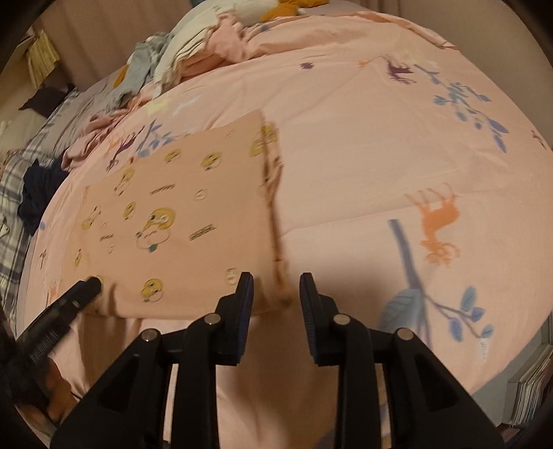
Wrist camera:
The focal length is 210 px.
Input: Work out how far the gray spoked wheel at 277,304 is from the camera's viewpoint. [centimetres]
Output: I can't spot any gray spoked wheel.
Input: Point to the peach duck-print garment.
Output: 180,221
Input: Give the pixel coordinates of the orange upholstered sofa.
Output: I don't see any orange upholstered sofa in this image.
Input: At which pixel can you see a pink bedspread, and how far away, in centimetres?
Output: 380,145, 19.2 centimeters
